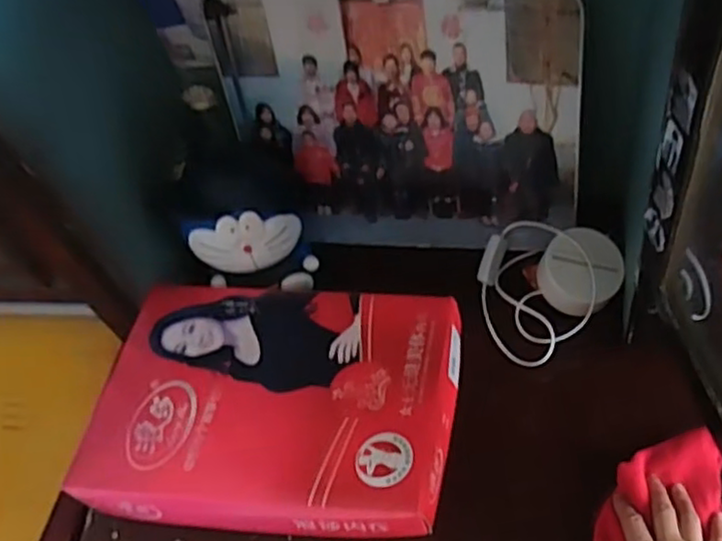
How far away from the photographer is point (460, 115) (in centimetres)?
76.8

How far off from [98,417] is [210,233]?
0.217 m

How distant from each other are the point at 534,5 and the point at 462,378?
1.277 ft

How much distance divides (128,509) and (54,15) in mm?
458

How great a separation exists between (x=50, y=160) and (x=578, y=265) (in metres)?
0.520

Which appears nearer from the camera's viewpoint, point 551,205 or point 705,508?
point 705,508

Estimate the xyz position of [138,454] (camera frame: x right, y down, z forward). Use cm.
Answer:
(-20.5, 18.3, 70.0)

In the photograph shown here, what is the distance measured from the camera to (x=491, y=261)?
802 millimetres

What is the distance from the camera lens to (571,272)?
0.733 metres

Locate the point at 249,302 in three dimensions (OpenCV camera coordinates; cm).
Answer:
(-11.2, 4.0, 79.3)

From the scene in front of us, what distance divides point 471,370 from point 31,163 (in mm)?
449

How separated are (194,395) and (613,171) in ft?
1.687

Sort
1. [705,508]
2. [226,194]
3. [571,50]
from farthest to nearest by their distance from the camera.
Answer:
[226,194] > [571,50] > [705,508]

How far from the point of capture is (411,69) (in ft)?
2.495

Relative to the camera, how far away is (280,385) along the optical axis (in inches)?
28.42

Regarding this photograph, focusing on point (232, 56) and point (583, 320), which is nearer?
point (583, 320)

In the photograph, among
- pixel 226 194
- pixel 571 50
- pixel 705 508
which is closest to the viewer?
pixel 705 508

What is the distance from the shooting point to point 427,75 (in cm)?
75.7

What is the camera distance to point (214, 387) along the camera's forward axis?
735 mm

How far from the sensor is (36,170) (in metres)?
0.692

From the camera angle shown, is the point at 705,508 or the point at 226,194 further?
the point at 226,194

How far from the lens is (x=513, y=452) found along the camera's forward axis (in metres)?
0.677

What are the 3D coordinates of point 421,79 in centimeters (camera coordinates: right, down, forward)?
(7.4, -20.1, 76.2)
